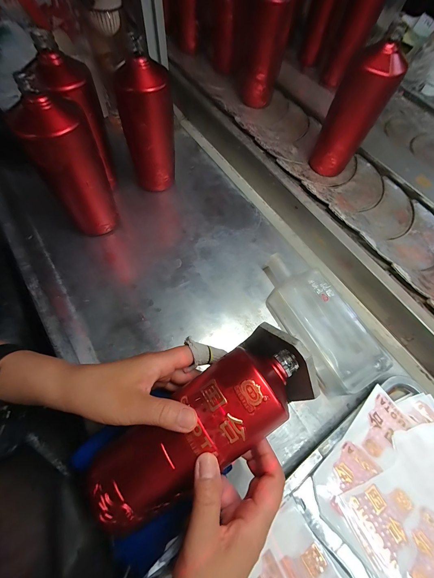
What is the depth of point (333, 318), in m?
0.350
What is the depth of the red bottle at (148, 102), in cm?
40.7
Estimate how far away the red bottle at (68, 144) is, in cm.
34.6
